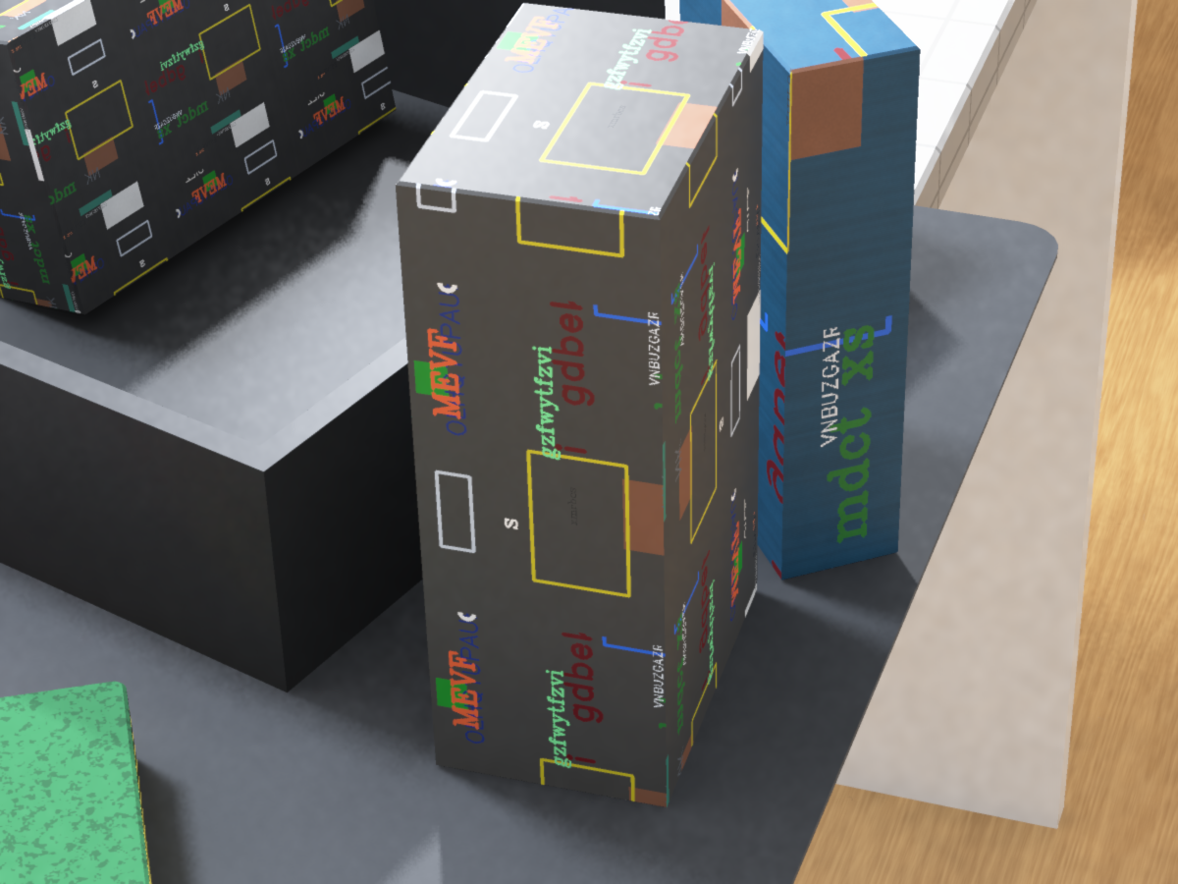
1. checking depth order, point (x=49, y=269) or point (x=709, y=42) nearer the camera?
I'd say point (x=709, y=42).
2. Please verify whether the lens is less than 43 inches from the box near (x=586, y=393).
Yes.
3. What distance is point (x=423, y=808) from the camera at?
Around 30.4 inches.
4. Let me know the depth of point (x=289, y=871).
Around 29.7 inches.
